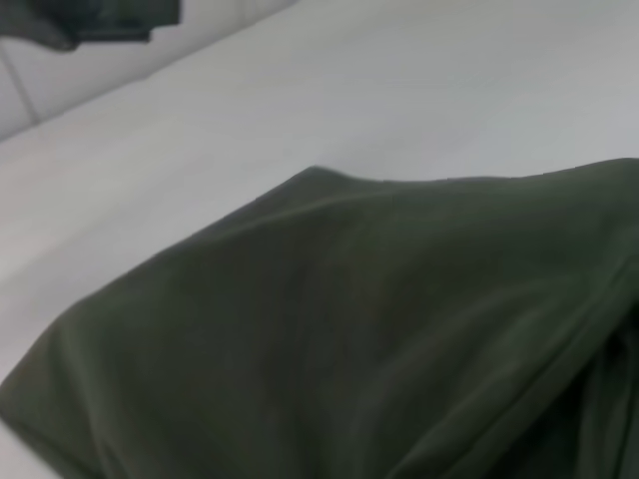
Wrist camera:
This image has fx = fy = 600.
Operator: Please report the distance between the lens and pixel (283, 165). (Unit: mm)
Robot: 492 millimetres
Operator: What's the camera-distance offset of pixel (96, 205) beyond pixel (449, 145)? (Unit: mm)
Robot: 84 millimetres
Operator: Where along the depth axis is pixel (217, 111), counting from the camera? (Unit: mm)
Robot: 674 millimetres
